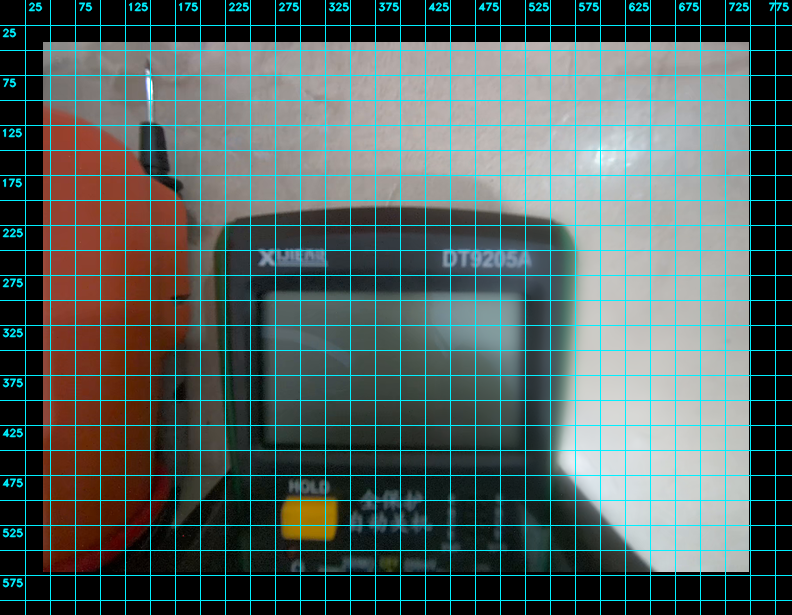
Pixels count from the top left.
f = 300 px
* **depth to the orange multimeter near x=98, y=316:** 5.9 cm
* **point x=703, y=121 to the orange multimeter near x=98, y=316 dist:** 15.0 cm
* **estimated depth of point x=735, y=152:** 7.8 cm
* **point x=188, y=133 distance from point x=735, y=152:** 14.6 cm
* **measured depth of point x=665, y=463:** 8.8 cm
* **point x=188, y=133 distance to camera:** 7.8 cm
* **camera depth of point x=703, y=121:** 7.7 cm
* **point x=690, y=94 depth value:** 7.7 cm
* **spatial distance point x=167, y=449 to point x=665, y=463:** 14.3 cm
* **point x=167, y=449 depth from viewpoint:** 8.3 cm
